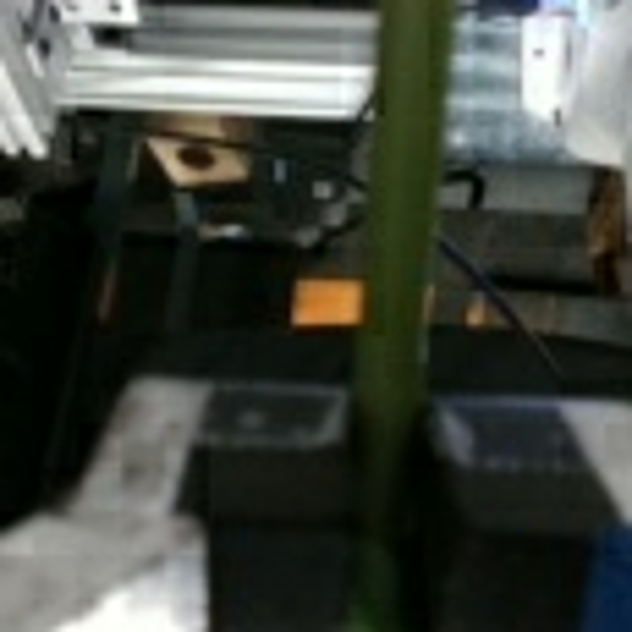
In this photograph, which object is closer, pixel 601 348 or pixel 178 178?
pixel 601 348

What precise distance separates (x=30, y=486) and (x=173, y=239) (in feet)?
3.966

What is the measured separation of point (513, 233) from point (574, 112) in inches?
62.83

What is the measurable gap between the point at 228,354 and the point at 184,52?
56.3 cm

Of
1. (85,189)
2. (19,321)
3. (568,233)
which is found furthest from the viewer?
(568,233)

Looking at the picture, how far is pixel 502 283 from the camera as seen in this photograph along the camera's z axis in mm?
2130

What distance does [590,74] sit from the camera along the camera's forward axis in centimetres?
39.2

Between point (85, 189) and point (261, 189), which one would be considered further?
point (261, 189)

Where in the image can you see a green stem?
(403,299)

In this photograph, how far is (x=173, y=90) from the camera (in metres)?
0.589

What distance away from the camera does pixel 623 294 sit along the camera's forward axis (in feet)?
5.530

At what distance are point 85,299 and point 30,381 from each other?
15.3cm

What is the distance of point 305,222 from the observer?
2035 mm

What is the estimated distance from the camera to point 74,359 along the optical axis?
1079 millimetres

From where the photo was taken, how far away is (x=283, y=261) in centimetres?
214.2

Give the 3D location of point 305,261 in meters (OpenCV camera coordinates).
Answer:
(-0.028, -0.141, 2.144)

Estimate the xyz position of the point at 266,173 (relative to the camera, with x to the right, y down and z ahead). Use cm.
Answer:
(-9.2, -26.8, 157.5)

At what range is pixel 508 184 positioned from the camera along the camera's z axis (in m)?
1.850
